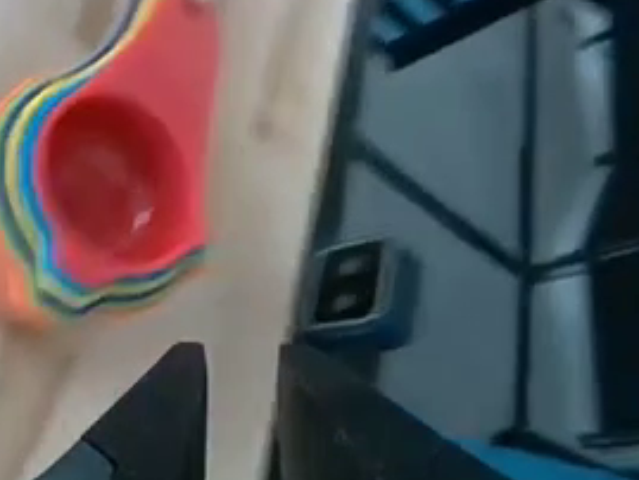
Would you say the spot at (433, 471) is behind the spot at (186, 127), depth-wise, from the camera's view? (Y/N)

N

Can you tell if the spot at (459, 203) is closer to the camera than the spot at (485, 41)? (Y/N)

Y

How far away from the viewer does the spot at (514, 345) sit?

2.1 metres

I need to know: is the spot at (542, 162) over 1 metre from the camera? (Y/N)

Y

